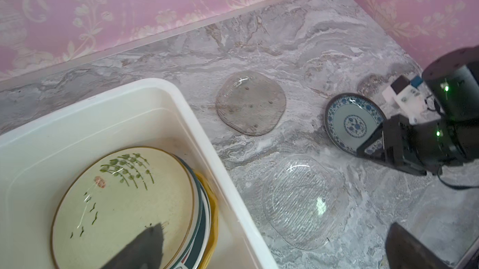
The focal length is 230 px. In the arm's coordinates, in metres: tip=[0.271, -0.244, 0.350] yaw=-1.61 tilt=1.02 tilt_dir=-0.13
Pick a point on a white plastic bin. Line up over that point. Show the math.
White plastic bin: at (8, 183)
Where the gripper would land: (245, 250)
Error right in the image ≈ -0.267 m
Error up in the image ≈ 0.061 m
Image right, in the arm's axes = (cos(yaw), sin(yaw)) = (cos(-1.61), sin(-1.61)) = (-0.039, -0.999)
Image up, in the arm's axes = (-sin(yaw), cos(yaw)) = (0.999, -0.039)
Move = error right × image right + error up × image up = -0.267 × (-0.039, -0.999) + 0.061 × (0.999, -0.039) = (0.071, 0.264) m
New position = tip + move = (0.271, -0.244) + (0.071, 0.264) = (0.342, 0.020) m
Distance to move = √(0.071² + 0.264²) = 0.273 m
Lined up before moving (within 0.02 m)? 0.273 ≥ 0.02, so no
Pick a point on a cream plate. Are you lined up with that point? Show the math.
Cream plate: at (136, 190)
Where the gripper would land: (245, 250)
Error right in the image ≈ -0.163 m
Error up in the image ≈ 0.076 m
Image right, in the arm's axes = (cos(yaw), sin(yaw)) = (cos(-1.61), sin(-1.61)) = (-0.039, -0.999)
Image up, in the arm's axes = (-sin(yaw), cos(yaw)) = (0.999, -0.039)
Move = error right × image right + error up × image up = -0.163 × (-0.039, -0.999) + 0.076 × (0.999, -0.039) = (0.082, 0.160) m
New position = tip + move = (0.271, -0.244) + (0.082, 0.160) = (0.353, -0.084) m
Distance to move = √(0.082² + 0.160²) = 0.180 m
Lined up (within 0.02 m)? 0.180 ≥ 0.02, so no
